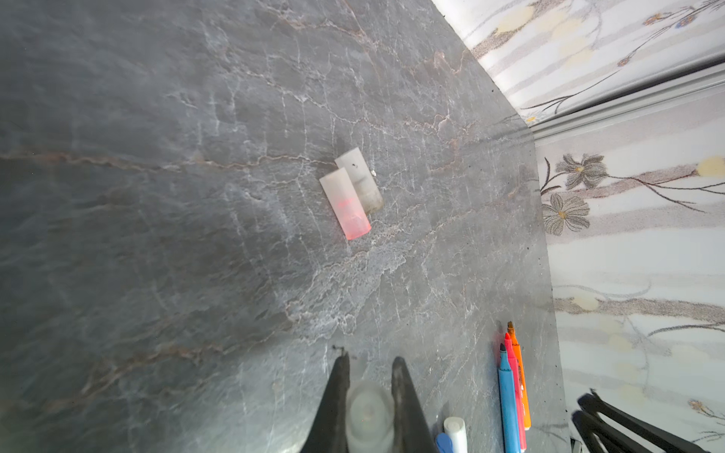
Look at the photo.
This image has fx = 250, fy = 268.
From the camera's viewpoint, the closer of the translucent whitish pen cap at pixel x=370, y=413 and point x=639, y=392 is the translucent whitish pen cap at pixel x=370, y=413.
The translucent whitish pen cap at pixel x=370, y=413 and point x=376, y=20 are 9.0 inches apart.
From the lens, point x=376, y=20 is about 7.5 inches away.
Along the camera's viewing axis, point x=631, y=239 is 21.4 inches out.
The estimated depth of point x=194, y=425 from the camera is 3.5 inches.
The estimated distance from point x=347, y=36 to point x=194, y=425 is 7.9 inches.
